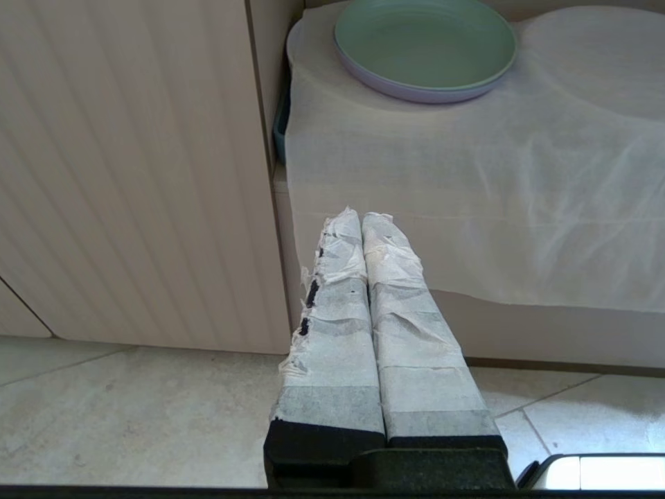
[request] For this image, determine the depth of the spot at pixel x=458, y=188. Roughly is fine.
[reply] Depth: 0.46m.
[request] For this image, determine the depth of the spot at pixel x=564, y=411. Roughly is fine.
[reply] Depth: 0.74m.
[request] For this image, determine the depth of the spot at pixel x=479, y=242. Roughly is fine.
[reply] Depth: 0.50m.
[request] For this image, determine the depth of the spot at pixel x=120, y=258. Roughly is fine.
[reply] Depth: 0.56m.
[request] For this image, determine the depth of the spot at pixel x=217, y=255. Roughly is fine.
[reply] Depth: 0.55m.
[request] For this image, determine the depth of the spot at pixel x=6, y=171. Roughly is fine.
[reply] Depth: 0.45m.
